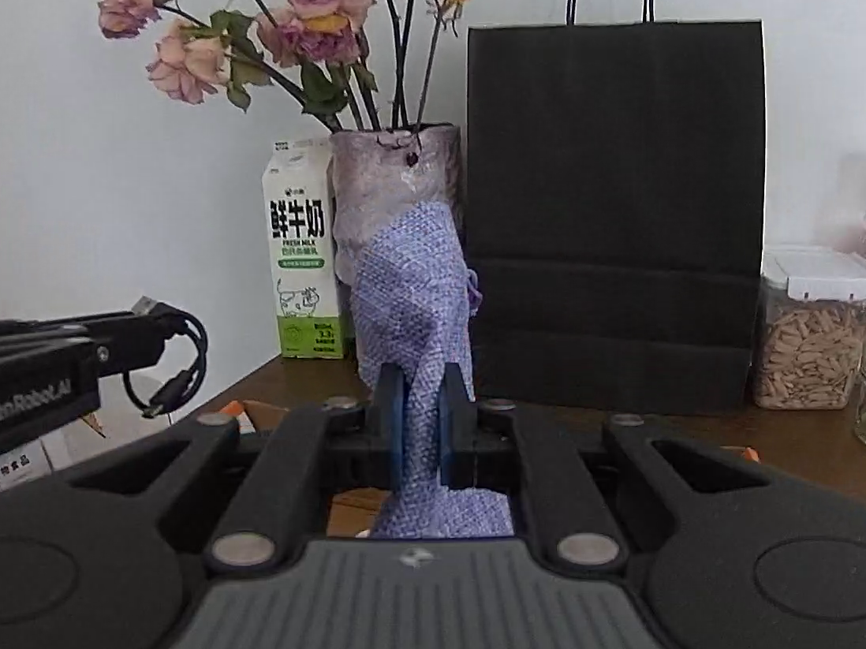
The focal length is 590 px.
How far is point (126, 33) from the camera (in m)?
0.542
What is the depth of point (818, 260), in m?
0.439
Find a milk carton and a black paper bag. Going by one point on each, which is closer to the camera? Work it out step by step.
Milk carton: pixel (296, 179), depth ≈ 59.4 cm
Black paper bag: pixel (612, 143), depth ≈ 45.6 cm
Depths: 45.6 < 59.4
Closer: black paper bag
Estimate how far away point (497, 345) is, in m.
0.520
